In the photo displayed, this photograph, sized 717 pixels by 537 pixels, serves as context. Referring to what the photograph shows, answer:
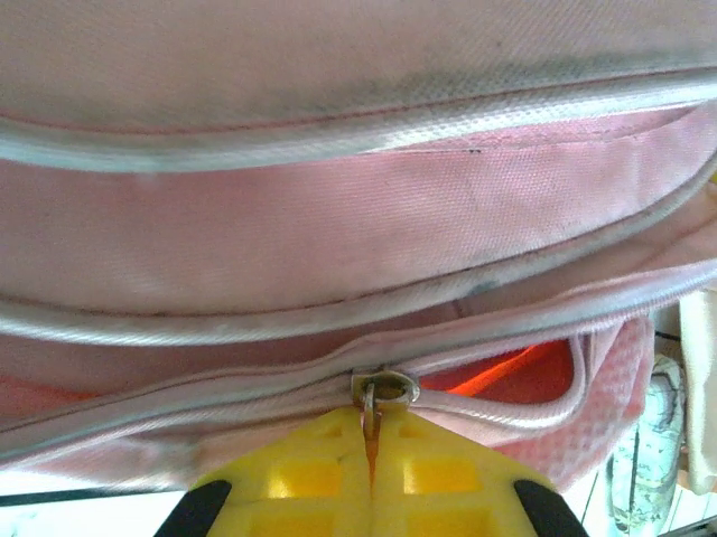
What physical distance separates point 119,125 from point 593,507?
418 mm

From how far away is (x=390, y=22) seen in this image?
0.090 meters

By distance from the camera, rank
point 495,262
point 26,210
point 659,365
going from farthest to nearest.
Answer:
point 659,365 > point 495,262 > point 26,210

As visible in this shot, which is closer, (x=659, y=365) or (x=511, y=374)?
(x=511, y=374)

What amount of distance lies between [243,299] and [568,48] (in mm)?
90

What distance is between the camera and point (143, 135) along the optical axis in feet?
0.279

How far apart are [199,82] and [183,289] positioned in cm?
4.4

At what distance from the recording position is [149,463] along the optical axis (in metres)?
0.110

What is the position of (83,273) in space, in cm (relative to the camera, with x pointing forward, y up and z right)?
(9.6, -0.1, -6.0)

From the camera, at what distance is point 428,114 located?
0.300ft

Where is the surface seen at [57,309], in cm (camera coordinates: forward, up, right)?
(9.6, -0.8, -6.5)

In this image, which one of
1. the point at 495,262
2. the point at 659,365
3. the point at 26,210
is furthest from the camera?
the point at 659,365

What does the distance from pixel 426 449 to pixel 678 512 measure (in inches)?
22.11

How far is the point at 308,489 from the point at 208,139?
0.067 meters

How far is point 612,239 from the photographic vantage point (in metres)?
0.120

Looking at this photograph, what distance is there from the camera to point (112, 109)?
84 millimetres

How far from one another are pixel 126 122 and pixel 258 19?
0.033m

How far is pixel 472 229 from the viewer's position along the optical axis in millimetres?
108

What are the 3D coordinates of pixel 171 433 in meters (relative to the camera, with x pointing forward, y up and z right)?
(0.109, -0.040, -0.046)

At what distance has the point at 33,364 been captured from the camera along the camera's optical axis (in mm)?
102

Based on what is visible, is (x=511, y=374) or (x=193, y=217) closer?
(x=193, y=217)

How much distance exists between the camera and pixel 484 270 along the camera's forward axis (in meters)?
0.111
